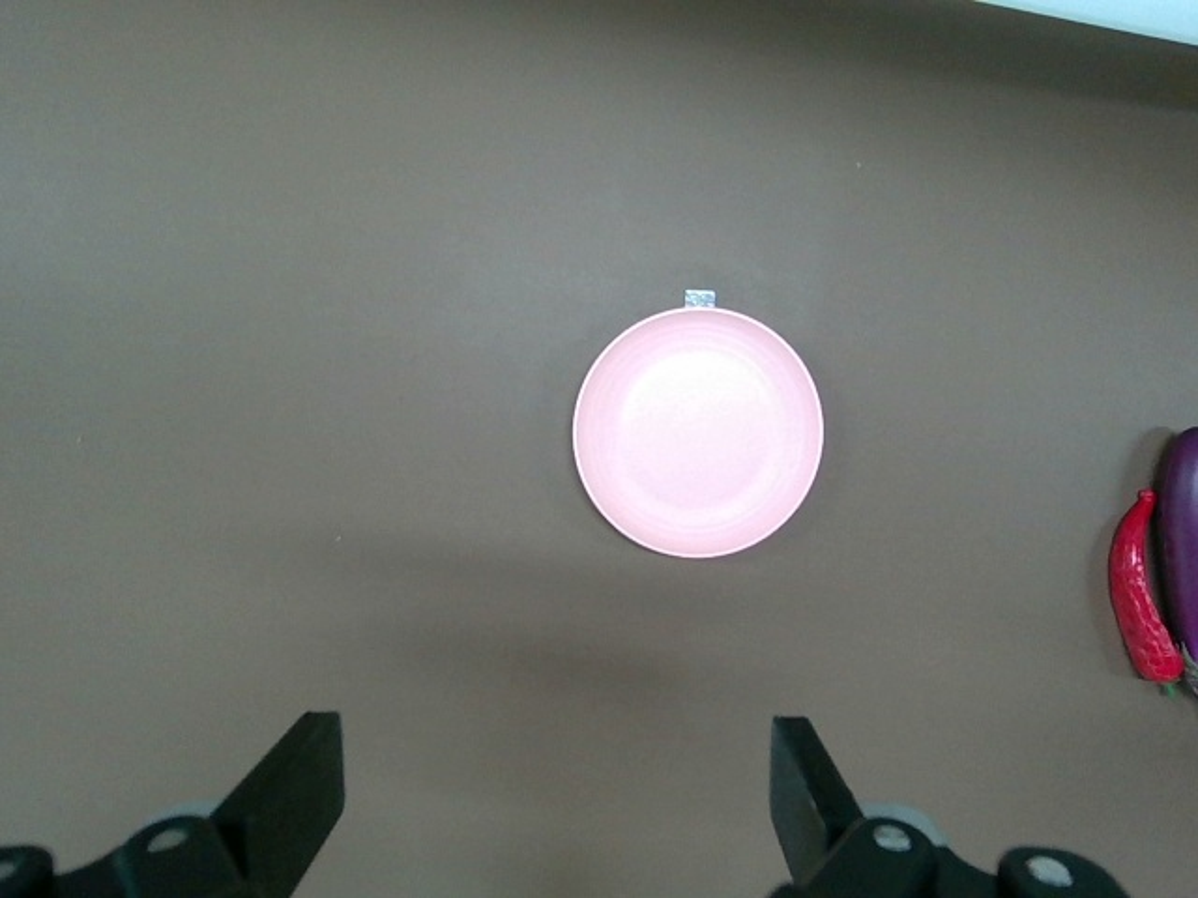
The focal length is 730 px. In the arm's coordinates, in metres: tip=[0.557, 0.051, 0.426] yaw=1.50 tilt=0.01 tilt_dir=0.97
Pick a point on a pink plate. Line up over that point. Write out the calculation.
Pink plate: pixel (699, 434)
Where the gripper would land: (586, 485)
Error right in the image ≈ 0.092 m
Error up in the image ≈ 0.039 m
Image right, in the arm's axes = (cos(yaw), sin(yaw)) = (cos(1.50), sin(1.50)) = (0.071, 0.997)
Image up, in the arm's axes = (-sin(yaw), cos(yaw)) = (-0.997, 0.071)
Move = error right × image right + error up × image up = 0.092 × (0.071, 0.997) + 0.039 × (-0.997, 0.071) = (-0.032, 0.094) m
New position = tip + move = (0.557, 0.051) + (-0.032, 0.094) = (0.525, 0.145) m
Length of the move = √((-0.032)² + 0.094²) = 0.099 m
Lined up already (within 0.02 m)? 0.099 ≥ 0.02, so no
